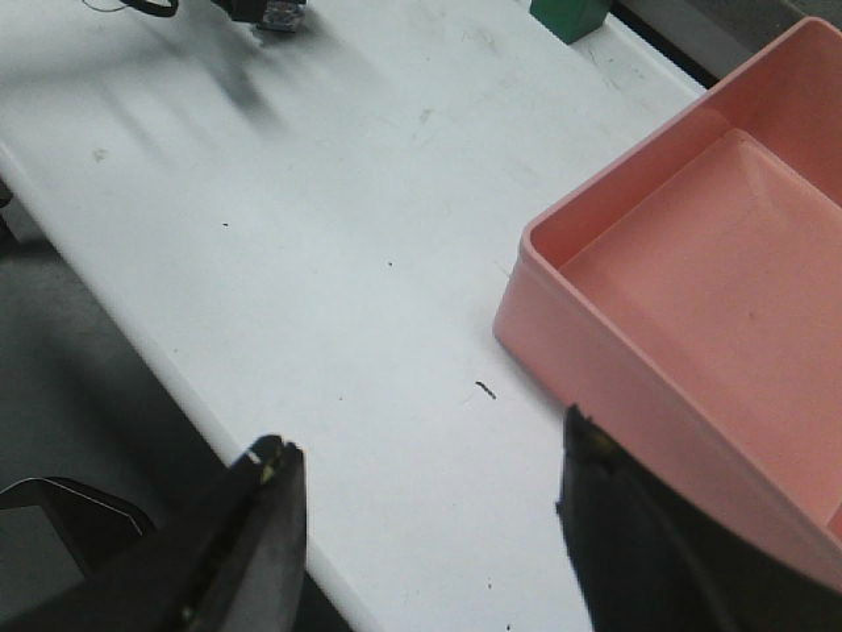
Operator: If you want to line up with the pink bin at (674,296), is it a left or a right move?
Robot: Pretty sure it's right.
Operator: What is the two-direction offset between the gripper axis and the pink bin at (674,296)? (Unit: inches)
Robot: The gripper should go 7 inches right and 3 inches down.
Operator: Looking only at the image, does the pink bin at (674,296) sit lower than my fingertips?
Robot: No.
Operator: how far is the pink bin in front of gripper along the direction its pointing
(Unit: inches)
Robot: 12 inches in the pointing direction.
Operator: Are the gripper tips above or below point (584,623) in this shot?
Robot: The gripper tips appear above point (584,623) in the shot.
